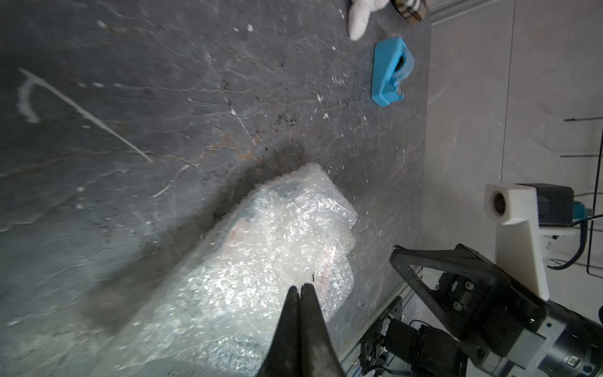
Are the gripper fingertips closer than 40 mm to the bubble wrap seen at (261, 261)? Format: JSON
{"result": false}

